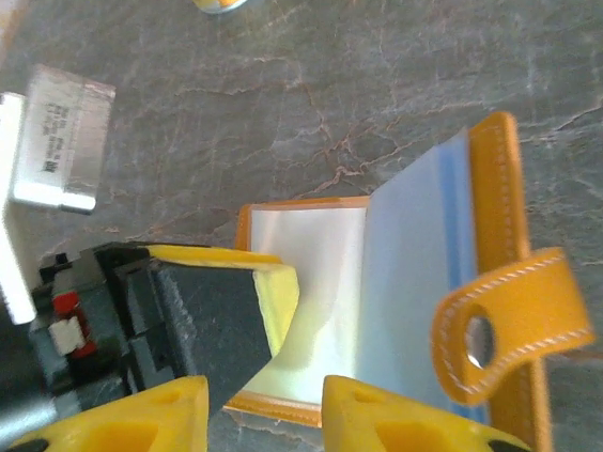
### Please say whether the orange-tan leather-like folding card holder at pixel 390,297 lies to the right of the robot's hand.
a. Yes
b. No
a

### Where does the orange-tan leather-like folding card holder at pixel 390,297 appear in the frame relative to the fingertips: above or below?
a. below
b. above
b

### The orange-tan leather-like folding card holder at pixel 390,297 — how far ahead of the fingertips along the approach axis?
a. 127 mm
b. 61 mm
b

